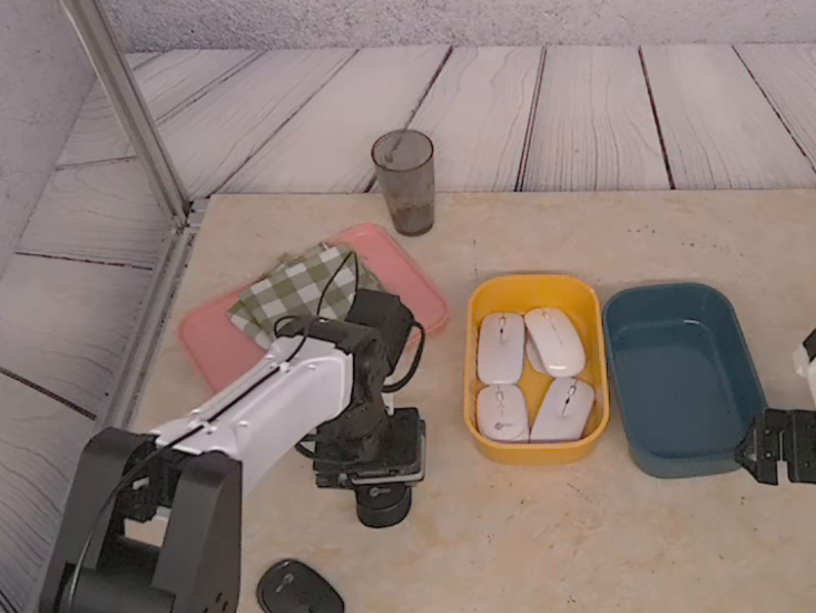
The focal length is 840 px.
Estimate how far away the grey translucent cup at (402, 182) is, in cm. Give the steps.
Opposite edges: (402, 128), (402, 235)
Real size ~ 15.0 cm
Size in pixels = 235 - 128 = 107 px
Distance from the camera = focal length * real size / size in pixels = 840 * 15.0 / 107 = 117.8 cm
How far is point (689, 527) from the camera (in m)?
0.919
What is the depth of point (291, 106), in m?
1.154
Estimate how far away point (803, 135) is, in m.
1.199
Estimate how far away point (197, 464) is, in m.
0.492
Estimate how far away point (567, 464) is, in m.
0.965
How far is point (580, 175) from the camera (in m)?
1.247
